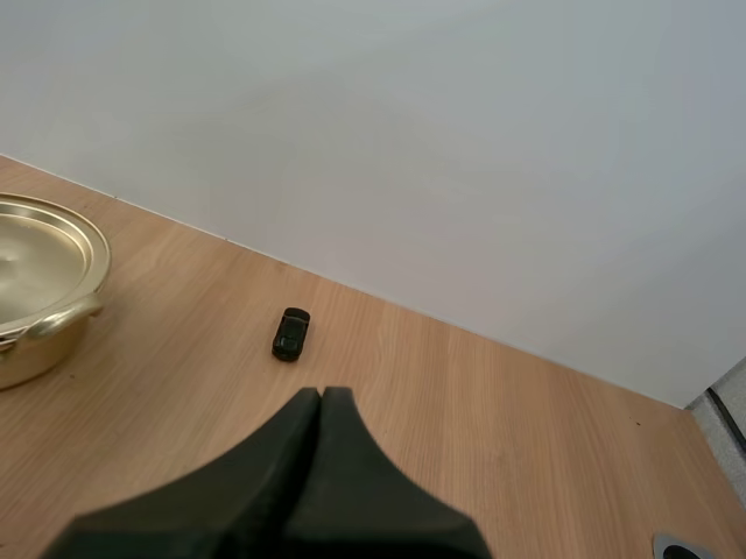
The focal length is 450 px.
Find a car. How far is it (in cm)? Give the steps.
Location: (293, 333)
Endpoints: (277, 331), (305, 339)
Apparent size = sqrt((305 - 277)**2 + (339 - 331)**2) = 29 px
Actual size ~ 2.7 cm
Depth = focal length * actual size / apparent size = 450 * 2.7 / 29 = 41.9 cm
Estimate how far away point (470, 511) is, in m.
0.36
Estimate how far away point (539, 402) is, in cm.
49.3
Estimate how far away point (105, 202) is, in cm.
51.7
